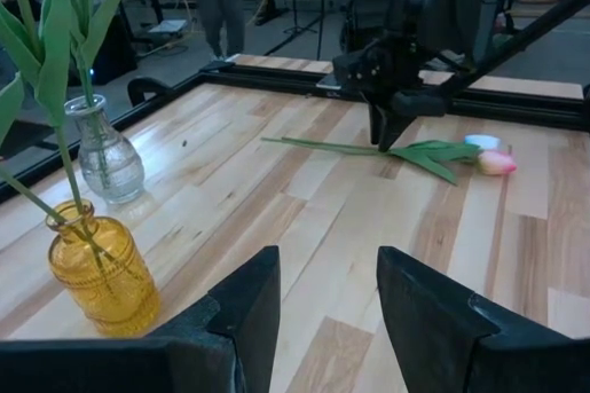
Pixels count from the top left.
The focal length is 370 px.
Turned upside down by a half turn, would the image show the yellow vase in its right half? Yes.
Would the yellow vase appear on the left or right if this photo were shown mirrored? Right.
